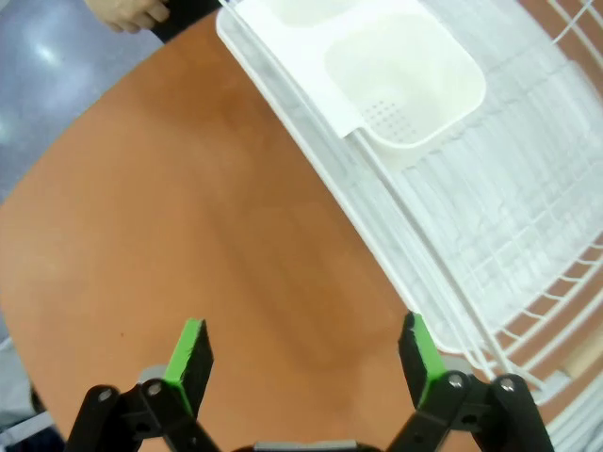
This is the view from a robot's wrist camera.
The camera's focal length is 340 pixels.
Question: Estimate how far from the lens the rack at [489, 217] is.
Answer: Estimated at 275 mm.

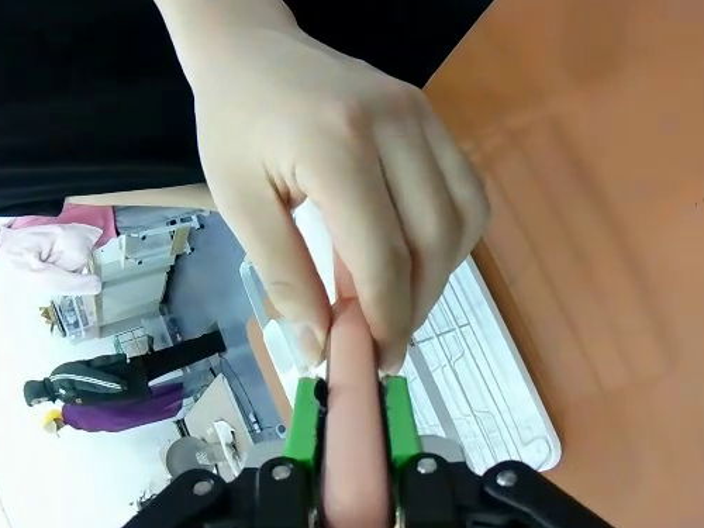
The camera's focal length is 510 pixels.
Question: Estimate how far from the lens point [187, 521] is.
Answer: Estimated at 92 mm.

